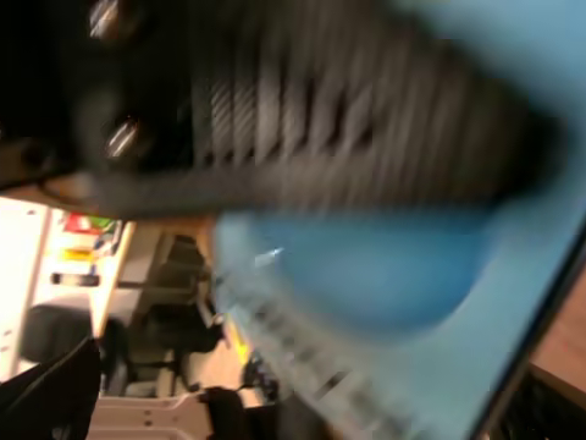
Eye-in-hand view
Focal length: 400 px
Prompt: Is the surface at (204, 373) more in the foreground than the cyan screen located at (454, 269)? (yes/no)
Response: no

Prompt: depth from camera for the surface at (134, 269)
Use m. Round it.
Response: The camera is 2.5m from the surface at (134, 269).

Prompt: In the actual world, the cyan screen located at (454, 269) is how far from the surface at (117, 416)? Use m. Round it.
Response: Roughly 0.4m.

Prompt: What's the depth of the surface at (117, 416) in this frame? Use m. Round it.
Response: 0.4m.

Prompt: Figure out whether the surface at (47, 269) or the surface at (4, 155) is nearer the camera.
Response: The nearer one is the surface at (4, 155).

